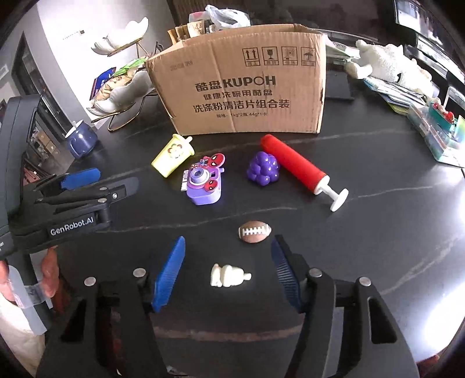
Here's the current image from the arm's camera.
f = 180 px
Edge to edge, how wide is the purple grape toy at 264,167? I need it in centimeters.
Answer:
Roughly 3.6 cm
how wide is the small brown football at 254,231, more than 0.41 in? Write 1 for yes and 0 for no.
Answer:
1
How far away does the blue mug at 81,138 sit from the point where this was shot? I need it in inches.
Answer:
Roughly 14.3 in
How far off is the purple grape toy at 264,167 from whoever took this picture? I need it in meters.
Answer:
Roughly 0.192 m
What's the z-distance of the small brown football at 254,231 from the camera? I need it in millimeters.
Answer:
Roughly 159 mm
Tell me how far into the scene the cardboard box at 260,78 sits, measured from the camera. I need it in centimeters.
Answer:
Roughly 18.2 cm
